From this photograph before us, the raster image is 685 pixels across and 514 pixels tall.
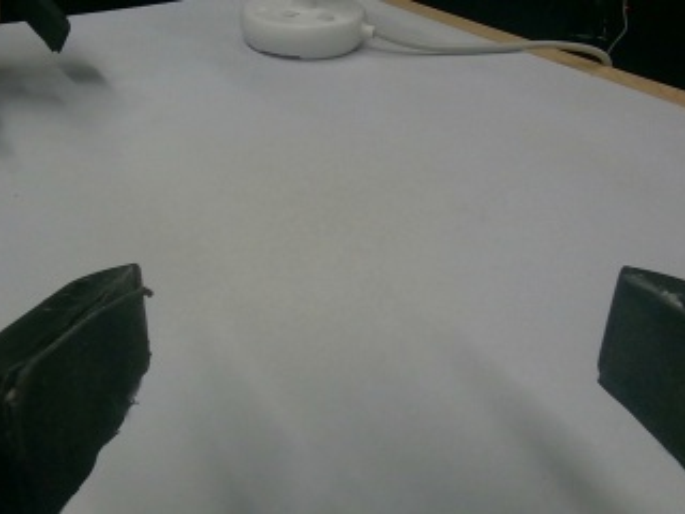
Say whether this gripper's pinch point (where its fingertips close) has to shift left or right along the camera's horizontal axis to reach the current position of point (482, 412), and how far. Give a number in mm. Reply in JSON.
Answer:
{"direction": "right", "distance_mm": 46}

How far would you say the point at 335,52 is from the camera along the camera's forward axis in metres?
0.411

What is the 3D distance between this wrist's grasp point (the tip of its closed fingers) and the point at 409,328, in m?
0.089

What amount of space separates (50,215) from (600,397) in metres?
0.267

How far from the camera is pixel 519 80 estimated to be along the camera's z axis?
1.306 ft

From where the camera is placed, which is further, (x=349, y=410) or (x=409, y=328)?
(x=409, y=328)

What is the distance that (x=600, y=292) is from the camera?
0.218m

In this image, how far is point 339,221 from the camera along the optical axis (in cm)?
24.6

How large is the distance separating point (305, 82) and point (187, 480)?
0.312 metres

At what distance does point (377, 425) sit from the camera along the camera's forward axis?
16.3 cm

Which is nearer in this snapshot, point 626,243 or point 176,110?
point 626,243

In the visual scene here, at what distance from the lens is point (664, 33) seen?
5.393 ft

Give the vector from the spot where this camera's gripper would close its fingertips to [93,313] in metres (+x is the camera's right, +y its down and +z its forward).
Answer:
(-0.042, 0.002, -0.044)

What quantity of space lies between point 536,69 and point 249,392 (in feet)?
1.278

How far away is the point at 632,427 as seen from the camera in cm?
16.9

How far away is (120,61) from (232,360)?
330 millimetres

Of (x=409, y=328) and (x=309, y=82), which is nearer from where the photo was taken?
(x=409, y=328)

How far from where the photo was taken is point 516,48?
1.482 ft

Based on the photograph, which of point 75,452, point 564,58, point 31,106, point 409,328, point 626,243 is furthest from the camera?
point 564,58

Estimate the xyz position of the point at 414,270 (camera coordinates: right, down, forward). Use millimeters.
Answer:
(34, 7, 222)

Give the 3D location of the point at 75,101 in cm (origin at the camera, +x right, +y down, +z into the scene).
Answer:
(-19.5, -11.4, 33.1)

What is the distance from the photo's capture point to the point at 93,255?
21.6cm

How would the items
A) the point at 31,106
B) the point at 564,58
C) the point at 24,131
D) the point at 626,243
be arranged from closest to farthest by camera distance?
the point at 626,243, the point at 24,131, the point at 31,106, the point at 564,58

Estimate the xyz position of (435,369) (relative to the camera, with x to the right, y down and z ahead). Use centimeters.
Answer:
(3.6, 4.4, 18.2)

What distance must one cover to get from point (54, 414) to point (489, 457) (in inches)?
5.44

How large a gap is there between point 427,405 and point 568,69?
1.237 feet

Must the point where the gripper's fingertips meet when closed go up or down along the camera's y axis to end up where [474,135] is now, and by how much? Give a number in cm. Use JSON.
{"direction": "up", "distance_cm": 9.0}
